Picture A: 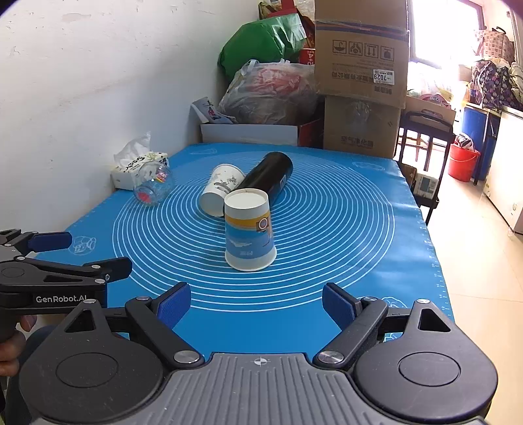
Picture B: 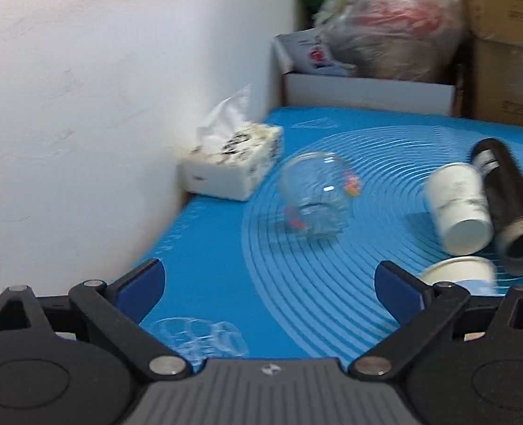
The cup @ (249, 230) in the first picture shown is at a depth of 271 mm.
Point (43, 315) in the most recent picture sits 76 mm from the camera.
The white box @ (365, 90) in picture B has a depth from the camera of 653 mm.
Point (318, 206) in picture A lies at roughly 421 mm from the camera.
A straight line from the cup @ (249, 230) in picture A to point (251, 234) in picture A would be 6 mm long.
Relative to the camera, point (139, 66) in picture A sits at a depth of 490 mm.
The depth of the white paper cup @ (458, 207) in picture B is 289 mm.
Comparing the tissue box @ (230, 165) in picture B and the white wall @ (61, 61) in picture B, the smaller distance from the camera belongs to the white wall.
